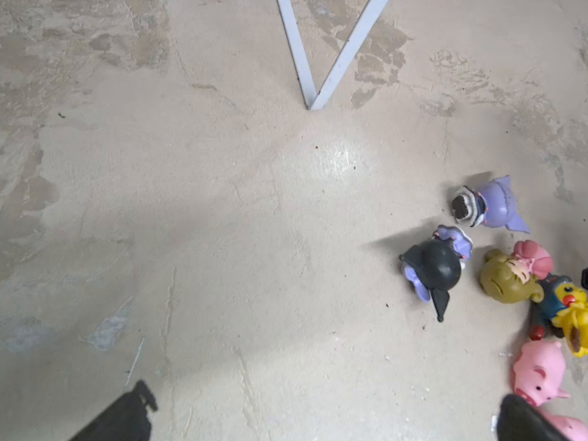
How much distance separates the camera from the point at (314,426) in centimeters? 22.1 cm
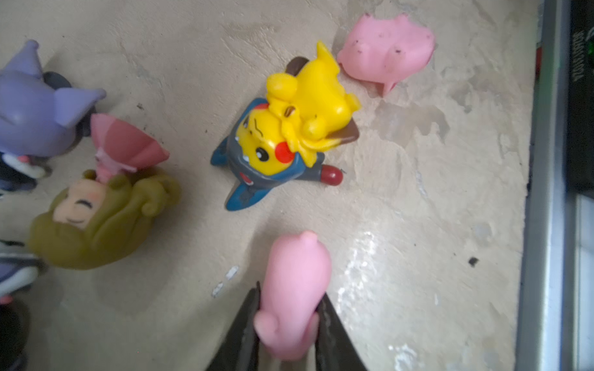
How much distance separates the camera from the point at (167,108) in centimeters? 12.0 cm
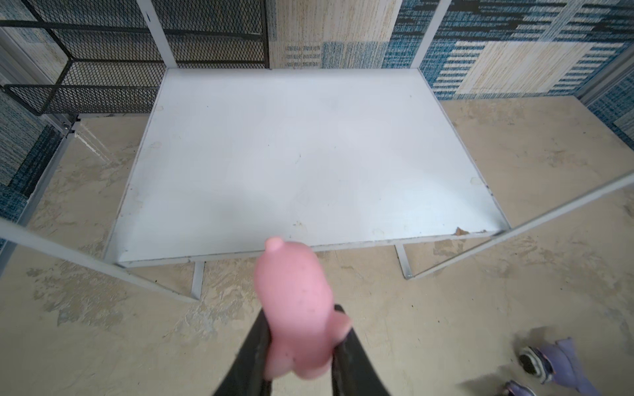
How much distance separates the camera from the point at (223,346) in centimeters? 25.7 cm
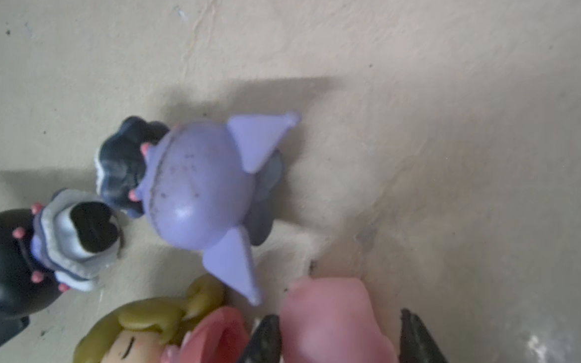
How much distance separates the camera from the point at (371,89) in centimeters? 10.5 cm
